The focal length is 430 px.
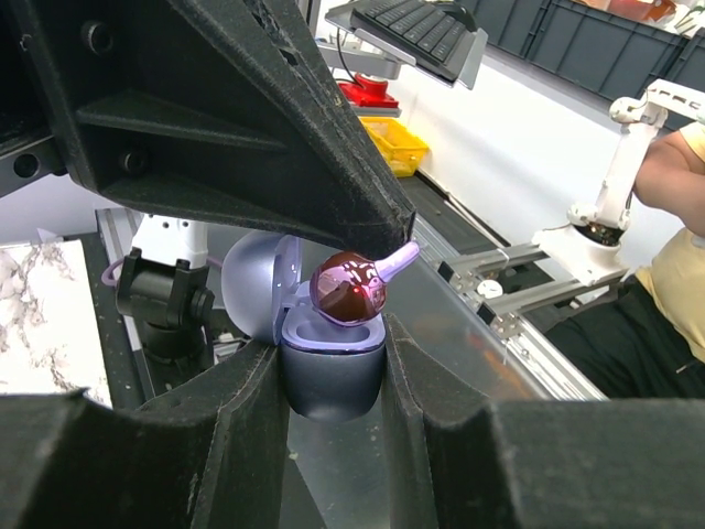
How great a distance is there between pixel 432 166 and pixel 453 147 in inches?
9.09

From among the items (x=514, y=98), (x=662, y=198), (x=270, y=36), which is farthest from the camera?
(x=514, y=98)

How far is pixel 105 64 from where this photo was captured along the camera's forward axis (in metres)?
0.10

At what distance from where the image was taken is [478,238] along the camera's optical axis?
2.55 metres

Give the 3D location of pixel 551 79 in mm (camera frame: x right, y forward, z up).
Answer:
(987, 2154, 956)

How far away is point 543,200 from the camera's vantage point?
2299mm

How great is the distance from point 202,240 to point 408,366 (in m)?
0.37

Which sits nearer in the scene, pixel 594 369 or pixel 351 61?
pixel 351 61

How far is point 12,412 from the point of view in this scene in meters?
0.03

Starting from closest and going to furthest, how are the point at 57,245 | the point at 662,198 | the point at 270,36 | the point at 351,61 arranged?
1. the point at 270,36
2. the point at 57,245
3. the point at 351,61
4. the point at 662,198

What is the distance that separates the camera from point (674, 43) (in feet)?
5.62

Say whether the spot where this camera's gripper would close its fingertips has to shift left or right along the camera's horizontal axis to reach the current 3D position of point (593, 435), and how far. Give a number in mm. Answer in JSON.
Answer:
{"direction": "right", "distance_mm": 24}

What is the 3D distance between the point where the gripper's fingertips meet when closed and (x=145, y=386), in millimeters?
424

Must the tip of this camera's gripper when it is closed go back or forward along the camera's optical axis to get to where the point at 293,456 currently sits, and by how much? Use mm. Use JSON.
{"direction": "forward", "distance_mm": 312}

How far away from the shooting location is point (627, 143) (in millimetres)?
712

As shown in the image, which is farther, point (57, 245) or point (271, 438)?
point (57, 245)

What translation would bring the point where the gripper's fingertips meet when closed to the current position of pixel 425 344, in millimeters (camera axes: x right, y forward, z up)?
(111, 494, -92)

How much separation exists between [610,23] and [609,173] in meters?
1.58

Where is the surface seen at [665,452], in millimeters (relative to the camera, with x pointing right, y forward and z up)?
(23, 31, -13)

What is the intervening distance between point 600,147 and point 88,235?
213.4 centimetres

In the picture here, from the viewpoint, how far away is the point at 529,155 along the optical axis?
231.8 cm

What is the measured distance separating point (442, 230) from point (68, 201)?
2.10 meters

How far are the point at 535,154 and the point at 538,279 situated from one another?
1.67m

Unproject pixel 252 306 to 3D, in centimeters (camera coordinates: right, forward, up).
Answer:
(-2.5, 10.3, -0.9)

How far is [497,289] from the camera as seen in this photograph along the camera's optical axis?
757mm

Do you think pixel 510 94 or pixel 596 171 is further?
pixel 510 94

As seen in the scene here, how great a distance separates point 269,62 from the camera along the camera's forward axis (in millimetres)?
86
